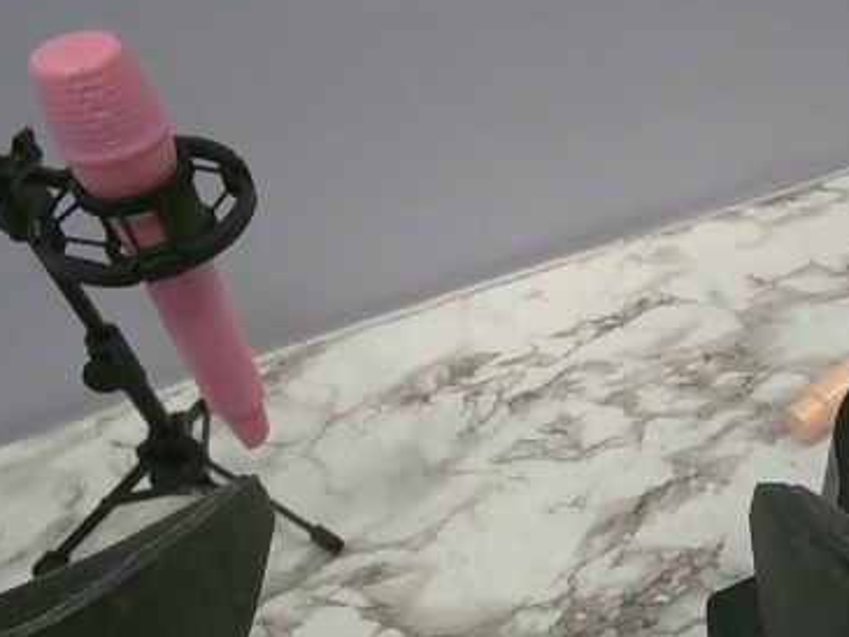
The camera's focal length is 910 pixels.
Prompt: Tell me whether the jaws would still fall short of the tripod stand @ 29,196 once pushed 61cm along their axis. Answer in JSON.
Response: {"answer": false}

Prompt: how much further does the gripper need to advance to be level with the pink microphone
Give it in centimeters. Answer in JSON.
Response: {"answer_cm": 23.2}

Prompt: Horizontal alignment with the tripod stand @ 29,196 requires moving which way, left or right? Answer in JSON.
Response: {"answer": "left"}

